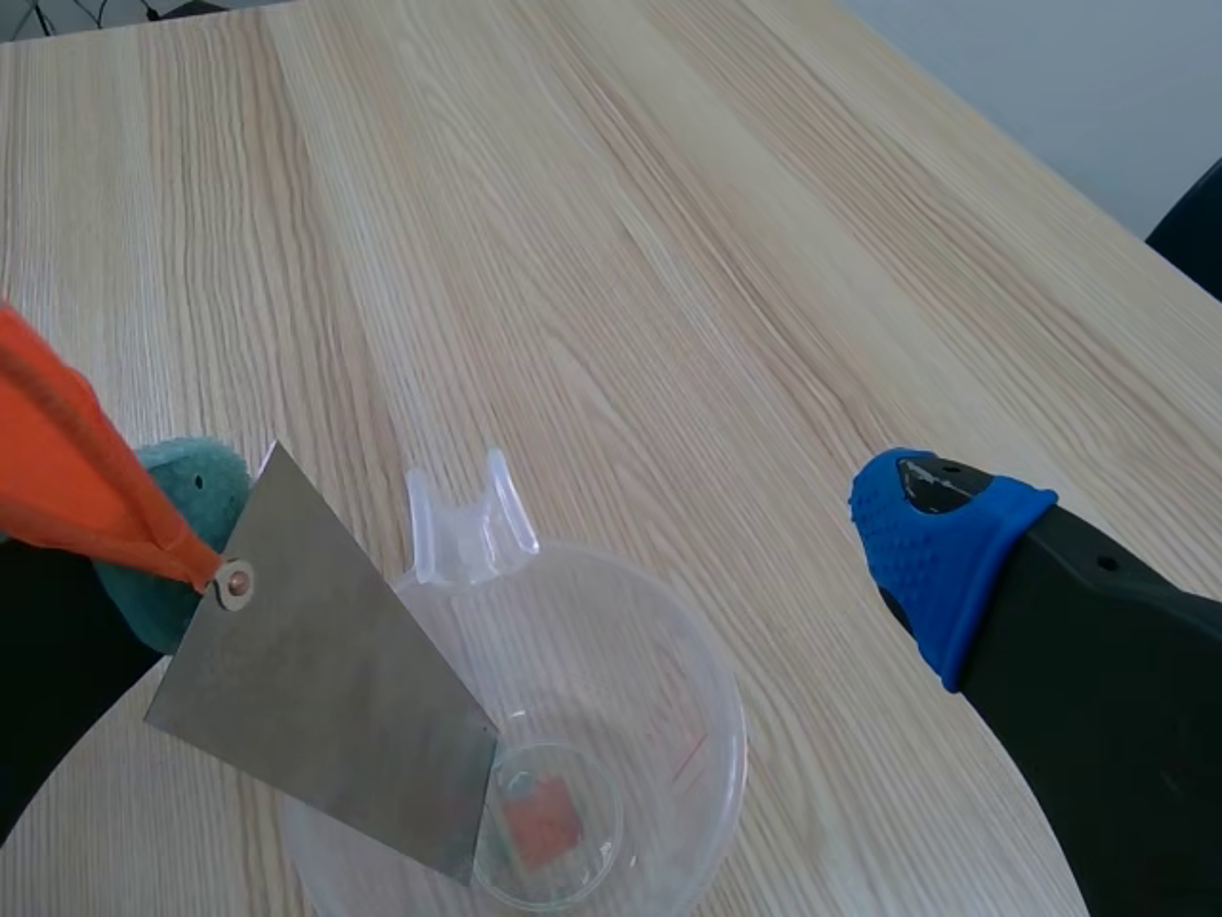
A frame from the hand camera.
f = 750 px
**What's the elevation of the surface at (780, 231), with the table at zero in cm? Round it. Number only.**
0

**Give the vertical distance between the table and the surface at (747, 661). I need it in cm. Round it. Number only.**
0

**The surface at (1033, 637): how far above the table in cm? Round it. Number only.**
18

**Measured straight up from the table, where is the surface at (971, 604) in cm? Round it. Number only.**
17

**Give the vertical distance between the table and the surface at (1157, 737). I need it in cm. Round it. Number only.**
19

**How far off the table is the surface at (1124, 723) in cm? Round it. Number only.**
18

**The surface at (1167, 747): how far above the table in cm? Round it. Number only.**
19

